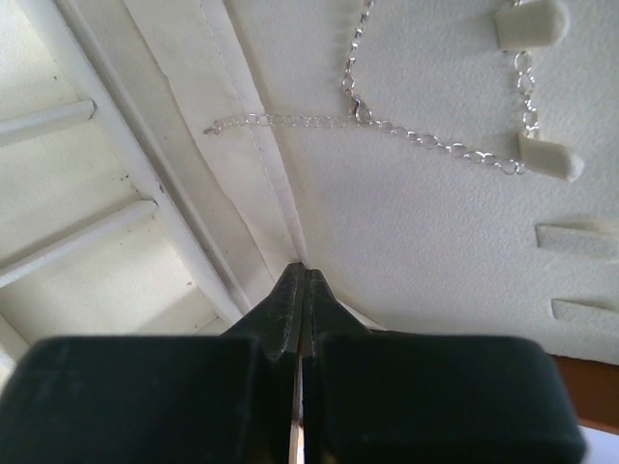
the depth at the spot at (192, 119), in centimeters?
Roughly 13.0 centimeters from the viewpoint.
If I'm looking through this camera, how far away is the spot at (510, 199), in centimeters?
It's 9.7 centimeters away.
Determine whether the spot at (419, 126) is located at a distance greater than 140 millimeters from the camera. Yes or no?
No
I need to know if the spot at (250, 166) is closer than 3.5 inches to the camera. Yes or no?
No
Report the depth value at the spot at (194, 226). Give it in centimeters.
Roughly 15.0 centimeters from the viewpoint.
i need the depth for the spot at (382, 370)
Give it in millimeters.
32 millimeters, roughly.
